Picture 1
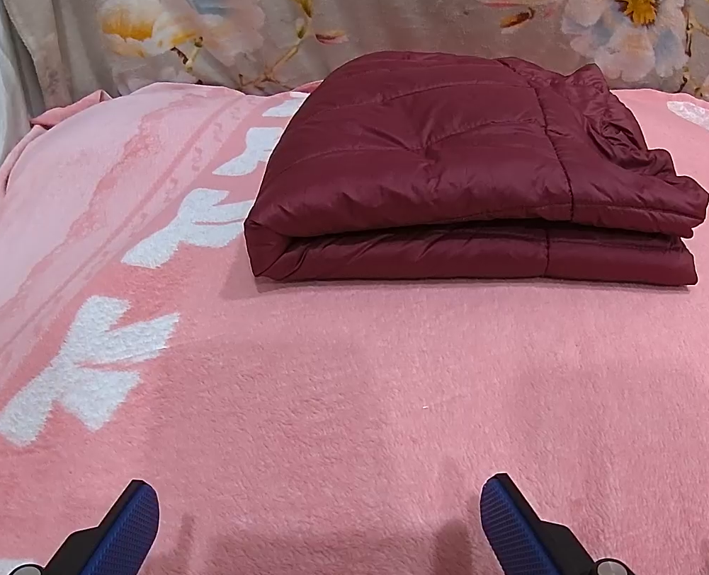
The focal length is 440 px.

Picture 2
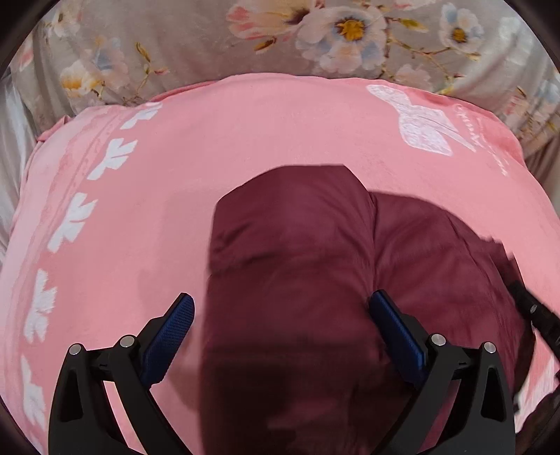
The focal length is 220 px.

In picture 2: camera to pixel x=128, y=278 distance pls 17.3 centimetres
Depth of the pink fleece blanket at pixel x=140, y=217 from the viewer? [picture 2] 22.3 centimetres
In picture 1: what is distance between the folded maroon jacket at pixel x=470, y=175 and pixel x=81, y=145 47.8 centimetres
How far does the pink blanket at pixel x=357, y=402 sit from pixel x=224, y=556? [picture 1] 7.8 centimetres
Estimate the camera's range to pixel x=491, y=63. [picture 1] 30.8 centimetres
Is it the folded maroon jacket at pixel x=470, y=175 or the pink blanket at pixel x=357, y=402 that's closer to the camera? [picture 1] The pink blanket
